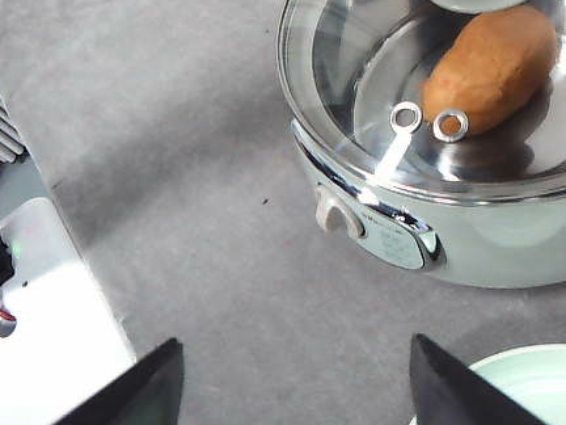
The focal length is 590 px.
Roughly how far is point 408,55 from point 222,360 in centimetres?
26.0

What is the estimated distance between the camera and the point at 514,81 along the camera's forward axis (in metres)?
0.35

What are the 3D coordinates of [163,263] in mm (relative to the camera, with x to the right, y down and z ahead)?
(-97, 41, 482)

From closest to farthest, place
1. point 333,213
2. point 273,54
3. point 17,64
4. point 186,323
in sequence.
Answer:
point 333,213 < point 186,323 < point 273,54 < point 17,64

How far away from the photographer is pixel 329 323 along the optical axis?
1.360 ft

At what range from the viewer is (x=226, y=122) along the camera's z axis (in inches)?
20.69

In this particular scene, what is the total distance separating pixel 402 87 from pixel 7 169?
1.60m

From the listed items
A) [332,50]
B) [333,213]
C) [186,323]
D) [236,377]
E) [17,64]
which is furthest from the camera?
[17,64]

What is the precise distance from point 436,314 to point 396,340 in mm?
32

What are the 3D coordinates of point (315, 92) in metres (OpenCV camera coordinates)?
(0.019, -0.070, 0.347)

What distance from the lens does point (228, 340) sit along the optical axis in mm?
433

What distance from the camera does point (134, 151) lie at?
54.6 cm

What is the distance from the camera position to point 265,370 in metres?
0.41

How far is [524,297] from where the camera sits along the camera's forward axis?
37.9 centimetres

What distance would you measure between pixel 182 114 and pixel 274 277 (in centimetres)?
19.2

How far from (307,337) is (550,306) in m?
0.16

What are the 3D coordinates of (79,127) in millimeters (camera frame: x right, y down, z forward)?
(-198, -82, 583)

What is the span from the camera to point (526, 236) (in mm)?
294

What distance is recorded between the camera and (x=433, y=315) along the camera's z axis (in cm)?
39.3

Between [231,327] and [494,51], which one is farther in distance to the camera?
[231,327]

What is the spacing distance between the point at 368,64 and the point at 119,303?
269 millimetres

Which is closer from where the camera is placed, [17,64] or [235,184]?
[235,184]
